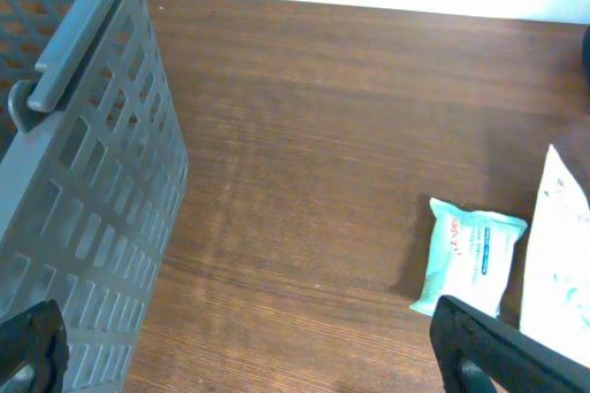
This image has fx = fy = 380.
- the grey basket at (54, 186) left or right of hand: left
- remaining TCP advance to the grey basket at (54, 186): 91 mm
